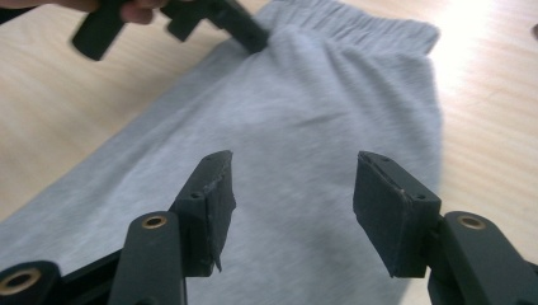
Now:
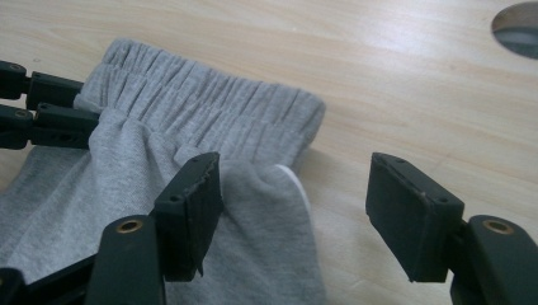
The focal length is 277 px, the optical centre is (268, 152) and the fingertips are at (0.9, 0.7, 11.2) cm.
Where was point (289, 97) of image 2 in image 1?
[419, 26]
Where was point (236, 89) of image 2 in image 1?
[380, 22]
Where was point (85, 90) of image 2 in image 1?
[259, 15]
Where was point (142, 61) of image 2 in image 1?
[309, 1]
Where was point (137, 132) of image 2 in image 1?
[310, 36]
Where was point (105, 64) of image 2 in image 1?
[278, 1]
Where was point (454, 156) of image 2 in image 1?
[503, 90]
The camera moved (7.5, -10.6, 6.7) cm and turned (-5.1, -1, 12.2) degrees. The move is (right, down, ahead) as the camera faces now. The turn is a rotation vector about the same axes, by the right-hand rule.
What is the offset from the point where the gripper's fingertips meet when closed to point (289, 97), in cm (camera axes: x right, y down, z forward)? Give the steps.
Match in image 1: (419, 26)
Lens distortion: small
Without the rotation = (419, 26) rotated by (5.1, 1, -12.2) degrees = (399, -38)
Shift in y = -38 - 97 = -135 px
Pixels from centre = -38 - 152 = -190 px
Depth = (focal length * move down - pixels from centre * move ahead) / shift = (277 * (-10.6) - (-190) * 6.7) / (-135) = (-2936.2 - (-1273)) / (-135) = -1663.2 / (-135) = 12.3 cm
Right of the camera = (x - centre x) * depth / focal length = (289 - 268) * 12.3 / 277 = 0.9 cm
Down from the camera = (y - centre y) * depth / focal length = (97 - 152) * 12.3 / 277 = -2.4 cm
Offset = (right, down, depth) - fingertips = (0.9, -2.4, 12.3) - (0.9, 0.7, 11.2) = (0.0, -3.1, 1.1) cm
Is that point where the fingertips would close? no
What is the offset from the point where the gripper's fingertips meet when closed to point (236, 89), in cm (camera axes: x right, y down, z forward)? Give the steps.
Match in image 1: (380, 22)
Lens distortion: small
Without the rotation = (380, 22) rotated by (5.1, 1, -12.2) degrees = (357, -33)
Shift in y = -33 - 89 = -122 px
Pixels from centre = -33 - 152 = -185 px
Depth = (focal length * move down - pixels from centre * move ahead) / shift = (277 * (-10.6) - (-185) * 6.7) / (-122) = (-2936.2 - (-1239.5)) / (-122) = -1696.7 / (-122) = 13.9 cm
Right of the camera = (x - centre x) * depth / focal length = (236 - 268) * 13.9 / 277 = -1.6 cm
Down from the camera = (y - centre y) * depth / focal length = (89 - 152) * 13.9 / 277 = -3.2 cm
Offset = (right, down, depth) - fingertips = (-1.6, -3.2, 13.9) - (0.9, 0.7, 11.2) = (-2.5, -3.9, 2.7) cm
Is that point where the fingertips would close? no
